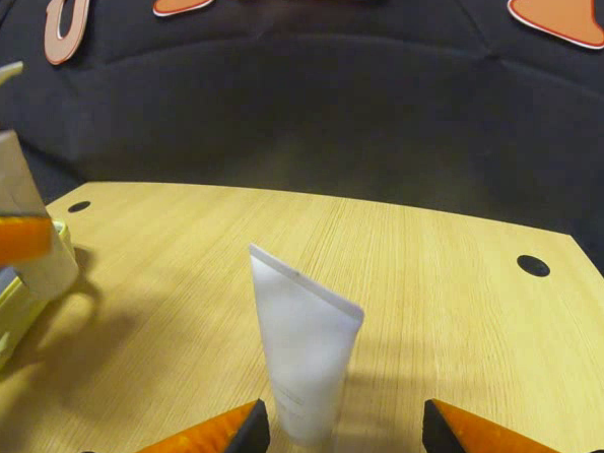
Find the distance between the spot at pixel 433,366 and the camera.
=> approx. 23.3 centimetres
In this picture, how far from the camera is the spot at pixel 502,421?
=> approx. 17.0 centimetres
which is nearer, the spot at pixel 244,126 or the spot at pixel 135,367
=> the spot at pixel 135,367
Need the farther of the spot at pixel 169,362 and the spot at pixel 492,451 from the camera.
=> the spot at pixel 169,362
Report the depth value at the spot at pixel 259,197.
=> approx. 56.9 centimetres
Determine the distance from the spot at pixel 259,197 to the spot at pixel 135,367.
=> approx. 38.7 centimetres
